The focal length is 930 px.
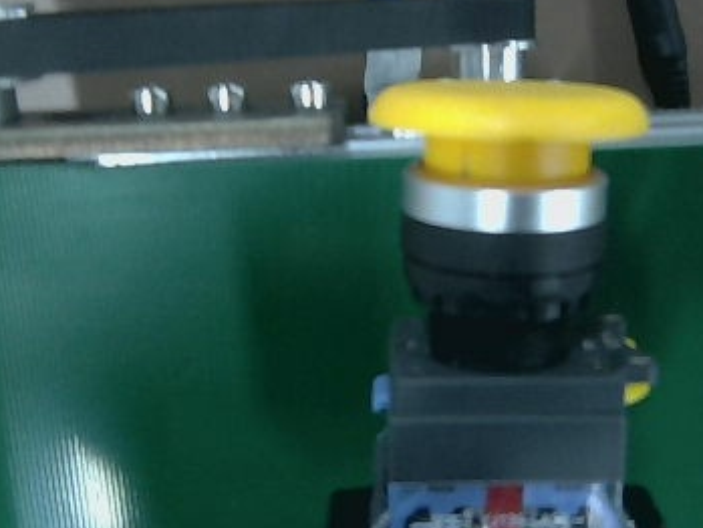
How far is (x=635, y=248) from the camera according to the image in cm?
16.8

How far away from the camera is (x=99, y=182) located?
0.17m

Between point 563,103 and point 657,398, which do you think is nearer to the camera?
point 563,103

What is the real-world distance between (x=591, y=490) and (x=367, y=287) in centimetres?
5.5

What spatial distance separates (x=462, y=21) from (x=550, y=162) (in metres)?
0.07

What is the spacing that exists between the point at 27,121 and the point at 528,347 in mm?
97

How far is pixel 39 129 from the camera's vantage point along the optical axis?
16.5 centimetres

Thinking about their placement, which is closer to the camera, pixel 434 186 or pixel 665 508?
pixel 434 186

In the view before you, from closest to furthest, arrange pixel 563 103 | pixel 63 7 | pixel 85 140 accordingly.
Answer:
1. pixel 563 103
2. pixel 85 140
3. pixel 63 7

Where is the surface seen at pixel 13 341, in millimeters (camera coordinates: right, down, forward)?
(-61, 14, 176)

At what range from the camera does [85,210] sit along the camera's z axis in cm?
16.9

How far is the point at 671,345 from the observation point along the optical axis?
0.17 metres

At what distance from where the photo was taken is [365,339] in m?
0.17

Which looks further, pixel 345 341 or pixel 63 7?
pixel 63 7

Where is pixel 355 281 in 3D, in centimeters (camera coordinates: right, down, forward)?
(0.1, 0.3, 17.0)

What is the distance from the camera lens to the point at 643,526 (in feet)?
0.47

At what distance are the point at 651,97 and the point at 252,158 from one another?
0.12m

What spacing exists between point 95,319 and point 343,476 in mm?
55

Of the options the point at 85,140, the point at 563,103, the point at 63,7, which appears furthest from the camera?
the point at 63,7

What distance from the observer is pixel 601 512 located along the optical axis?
137mm

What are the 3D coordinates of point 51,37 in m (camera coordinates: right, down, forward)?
(-0.053, -0.040, 0.167)

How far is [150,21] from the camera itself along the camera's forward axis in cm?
17.0

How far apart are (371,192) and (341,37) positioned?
3.4 centimetres
